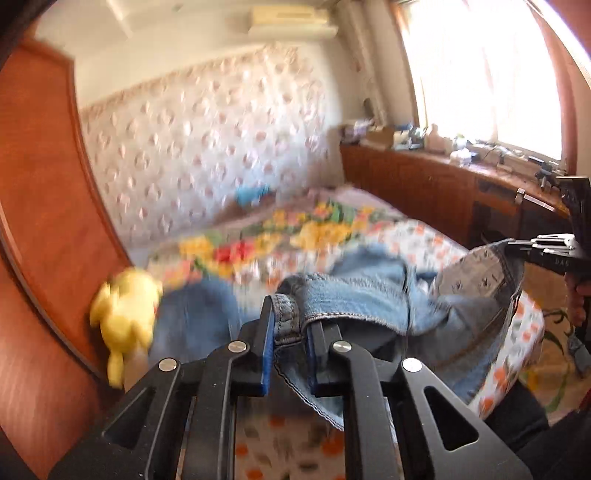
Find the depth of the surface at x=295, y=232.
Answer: 1119 mm from the camera.
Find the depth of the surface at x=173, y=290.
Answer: 368 mm from the camera.
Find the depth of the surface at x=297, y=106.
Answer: 1717 mm from the camera.
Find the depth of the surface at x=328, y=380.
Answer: 61 mm from the camera.
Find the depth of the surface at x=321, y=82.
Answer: 1678 mm from the camera.
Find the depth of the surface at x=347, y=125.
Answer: 1813 mm from the camera.
